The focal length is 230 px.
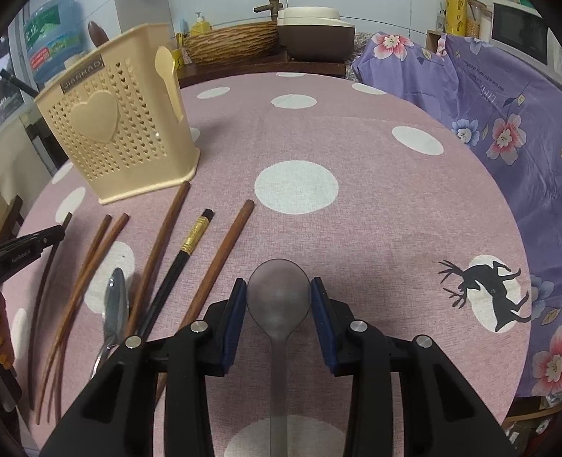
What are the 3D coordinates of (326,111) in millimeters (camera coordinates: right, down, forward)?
(65, -165, 282)

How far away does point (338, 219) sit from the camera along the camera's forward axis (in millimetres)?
163

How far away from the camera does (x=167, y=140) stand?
16.7 centimetres

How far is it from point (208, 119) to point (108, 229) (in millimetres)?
216

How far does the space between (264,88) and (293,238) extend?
0.35m

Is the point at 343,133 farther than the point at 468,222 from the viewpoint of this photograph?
Yes

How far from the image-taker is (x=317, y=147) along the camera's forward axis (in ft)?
0.74

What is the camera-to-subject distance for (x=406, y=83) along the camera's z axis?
47.4 centimetres

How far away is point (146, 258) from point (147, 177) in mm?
88

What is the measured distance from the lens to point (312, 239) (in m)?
0.15

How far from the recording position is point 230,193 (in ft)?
0.62

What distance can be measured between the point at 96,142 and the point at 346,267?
0.777 feet

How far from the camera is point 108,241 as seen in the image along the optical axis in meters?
0.16

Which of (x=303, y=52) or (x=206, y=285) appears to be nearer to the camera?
(x=206, y=285)

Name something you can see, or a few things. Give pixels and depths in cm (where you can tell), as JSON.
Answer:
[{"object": "gold band", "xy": [190, 247]}, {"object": "metal spoon", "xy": [116, 305], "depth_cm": 11.0}, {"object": "purple floral cloth", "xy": [497, 119]}, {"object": "holder", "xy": [121, 130], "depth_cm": 14.5}, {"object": "grey translucent spoon", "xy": [278, 302], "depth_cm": 11.2}]

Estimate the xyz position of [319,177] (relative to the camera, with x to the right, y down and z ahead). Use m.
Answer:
(0.034, -0.045, 0.194)

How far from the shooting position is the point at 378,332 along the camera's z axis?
0.07 metres

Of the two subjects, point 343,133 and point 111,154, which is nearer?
point 111,154
